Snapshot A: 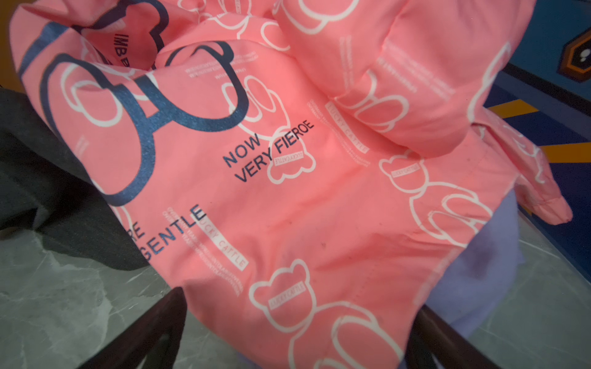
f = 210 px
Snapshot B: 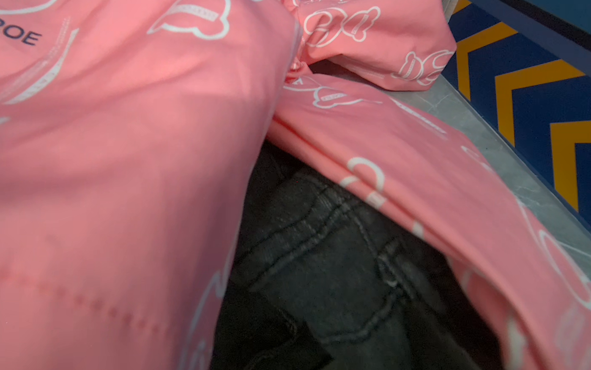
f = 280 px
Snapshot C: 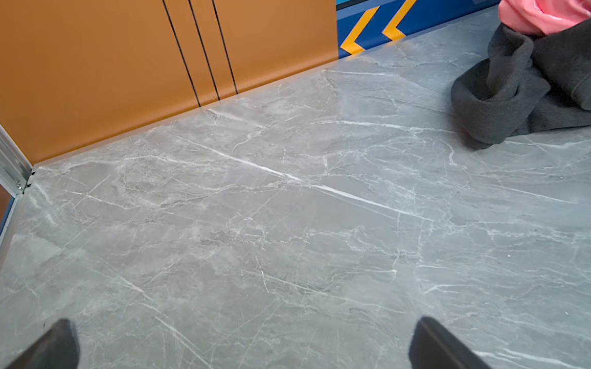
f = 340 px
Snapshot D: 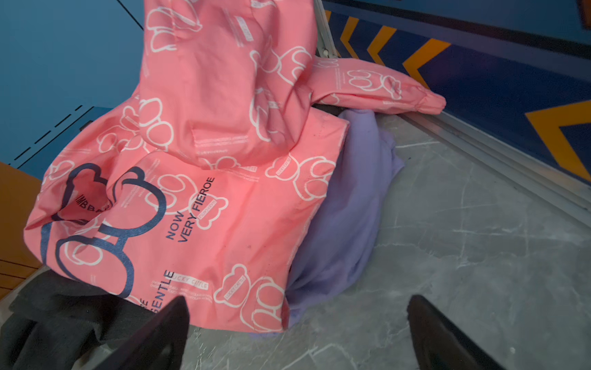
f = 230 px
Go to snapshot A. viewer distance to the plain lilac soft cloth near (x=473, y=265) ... 12 cm.
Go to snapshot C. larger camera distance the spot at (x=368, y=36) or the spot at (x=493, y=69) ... The spot at (x=368, y=36).
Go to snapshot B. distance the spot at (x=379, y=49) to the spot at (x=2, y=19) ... 26 cm.
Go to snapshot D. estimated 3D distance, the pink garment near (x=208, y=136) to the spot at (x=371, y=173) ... 14 cm.
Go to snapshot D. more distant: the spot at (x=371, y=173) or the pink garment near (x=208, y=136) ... The spot at (x=371, y=173).
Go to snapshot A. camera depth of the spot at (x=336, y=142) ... 14 cm.
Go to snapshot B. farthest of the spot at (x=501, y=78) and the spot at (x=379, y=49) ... The spot at (x=501, y=78).
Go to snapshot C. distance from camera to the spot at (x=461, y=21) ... 63 cm.
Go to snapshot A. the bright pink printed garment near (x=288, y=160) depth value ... 12 cm.
